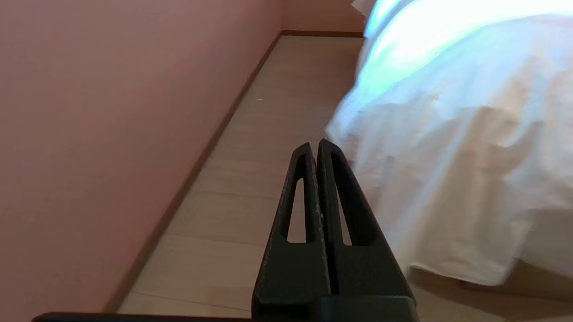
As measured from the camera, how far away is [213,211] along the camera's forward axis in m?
1.040

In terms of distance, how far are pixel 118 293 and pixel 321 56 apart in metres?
1.953

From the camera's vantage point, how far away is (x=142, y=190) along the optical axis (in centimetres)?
86.8

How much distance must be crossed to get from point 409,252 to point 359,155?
187 millimetres

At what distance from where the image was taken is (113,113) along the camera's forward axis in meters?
0.730

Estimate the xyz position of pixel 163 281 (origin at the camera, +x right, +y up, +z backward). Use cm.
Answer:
(-34.4, -33.8, -84.3)

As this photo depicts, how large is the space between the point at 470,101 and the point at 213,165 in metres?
0.996

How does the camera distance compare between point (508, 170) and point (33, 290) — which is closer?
point (508, 170)

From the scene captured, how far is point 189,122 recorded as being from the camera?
1.115m

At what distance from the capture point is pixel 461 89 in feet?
1.366

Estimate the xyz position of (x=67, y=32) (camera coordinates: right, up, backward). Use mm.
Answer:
(-424, 250, -591)

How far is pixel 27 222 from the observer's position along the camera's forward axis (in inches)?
21.15

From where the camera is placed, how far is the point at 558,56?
15.81 inches

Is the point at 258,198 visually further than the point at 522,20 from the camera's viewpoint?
Yes

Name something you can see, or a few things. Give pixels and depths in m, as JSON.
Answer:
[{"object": "floor", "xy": [270, 133], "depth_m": 1.422}]

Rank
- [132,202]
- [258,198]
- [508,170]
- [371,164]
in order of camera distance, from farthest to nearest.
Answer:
[258,198] → [132,202] → [371,164] → [508,170]

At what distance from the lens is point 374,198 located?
554 millimetres

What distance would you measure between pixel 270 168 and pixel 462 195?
2.757ft
